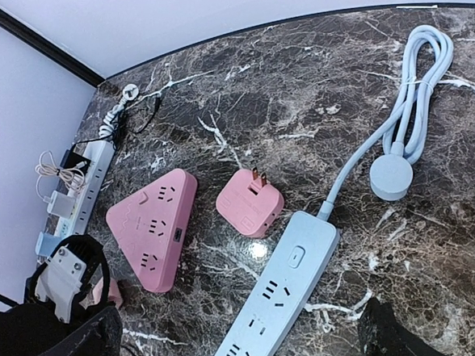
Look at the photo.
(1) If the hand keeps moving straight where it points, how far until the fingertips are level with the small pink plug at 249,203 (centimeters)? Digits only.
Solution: 18.3
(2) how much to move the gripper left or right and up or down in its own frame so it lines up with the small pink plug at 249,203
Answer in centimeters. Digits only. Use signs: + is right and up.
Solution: 0.9, -4.9
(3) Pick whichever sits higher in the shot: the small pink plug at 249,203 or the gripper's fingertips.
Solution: the small pink plug at 249,203
